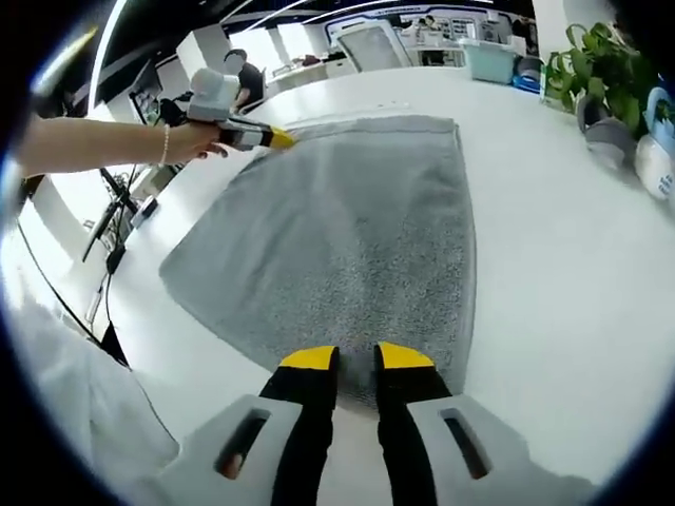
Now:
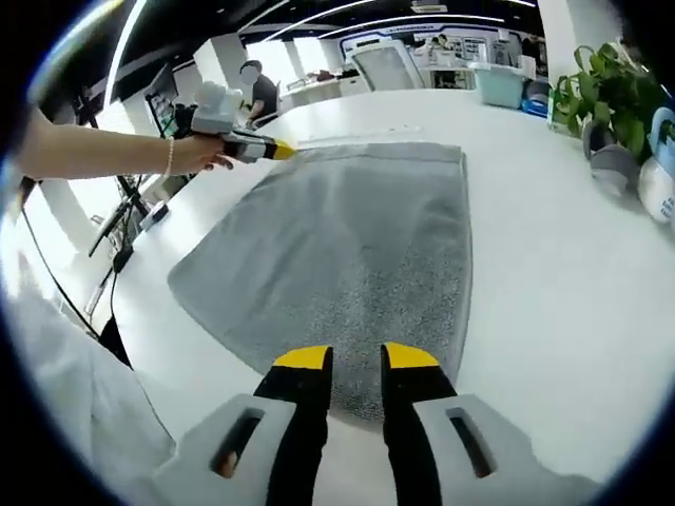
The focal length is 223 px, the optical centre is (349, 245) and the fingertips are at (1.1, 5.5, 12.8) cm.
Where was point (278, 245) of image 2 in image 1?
[268, 225]
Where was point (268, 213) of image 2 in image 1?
[257, 195]
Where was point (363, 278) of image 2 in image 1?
[359, 253]
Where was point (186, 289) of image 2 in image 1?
[177, 282]
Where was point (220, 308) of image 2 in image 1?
[212, 298]
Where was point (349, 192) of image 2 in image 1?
[339, 168]
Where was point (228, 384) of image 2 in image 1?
[226, 377]
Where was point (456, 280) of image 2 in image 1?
[459, 249]
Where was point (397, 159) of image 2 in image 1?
[387, 132]
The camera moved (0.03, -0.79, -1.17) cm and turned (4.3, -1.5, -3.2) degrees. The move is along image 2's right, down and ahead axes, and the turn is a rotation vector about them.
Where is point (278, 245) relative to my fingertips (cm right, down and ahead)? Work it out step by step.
Match in image 1: (268, 225)
Lens distortion: small
Without the rotation = (268, 225) rotated by (-4.3, 1.5, 3.2) degrees = (276, 238)
Parallax in y = 238 - 245 = -7 px, too small to triangulate
Estimated depth: about 23.4 cm
Right of the camera = (x - centre x) * depth / focal length = (278 - 349) * 23.4 / 223 = -7.5 cm
Down from the camera = (y - centre y) * depth / focal length = (245 - 245) * 23.4 / 223 = 0.0 cm
From the fingertips = (right, down, depth) - fingertips = (-7.5, 0.0, 23.4) - (1.1, 5.5, 12.8) = (-8.6, -5.5, 10.6) cm
Is that point where the fingertips would close? no
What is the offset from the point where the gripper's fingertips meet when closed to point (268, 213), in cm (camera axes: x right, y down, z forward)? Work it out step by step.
Match in image 1: (257, 195)
Lens distortion: small
Without the rotation = (257, 195) rotated by (-4.3, 1.5, 3.2) degrees = (267, 208)
Parallax in y = 208 - 213 = -5 px, too small to triangulate
Estimated depth: about 28.6 cm
Right of the camera: about -10.9 cm
Down from the camera: about -4.3 cm
From the fingertips = (right, down, depth) - fingertips = (-10.9, -4.3, 28.6) - (1.1, 5.5, 12.8) = (-12.0, -9.8, 15.8) cm
Is that point where the fingertips would close? no
